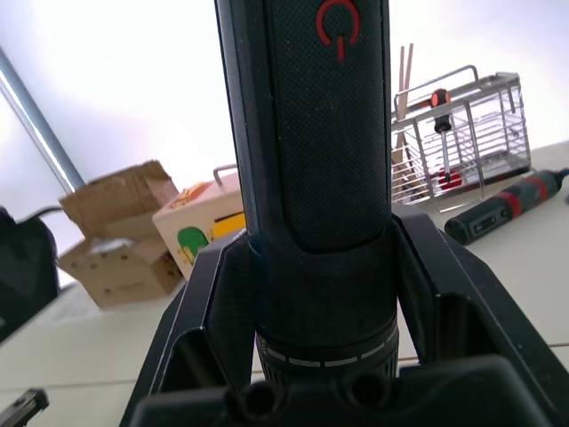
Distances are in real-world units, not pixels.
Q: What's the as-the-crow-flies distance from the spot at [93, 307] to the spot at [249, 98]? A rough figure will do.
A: 583 mm
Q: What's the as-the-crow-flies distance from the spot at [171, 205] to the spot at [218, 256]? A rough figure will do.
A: 472 mm
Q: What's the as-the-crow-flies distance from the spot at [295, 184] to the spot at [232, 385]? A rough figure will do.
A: 41 mm
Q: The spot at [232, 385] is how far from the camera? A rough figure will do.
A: 66 mm
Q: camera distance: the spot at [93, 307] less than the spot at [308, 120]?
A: no
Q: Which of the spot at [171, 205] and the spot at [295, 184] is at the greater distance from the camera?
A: the spot at [171, 205]
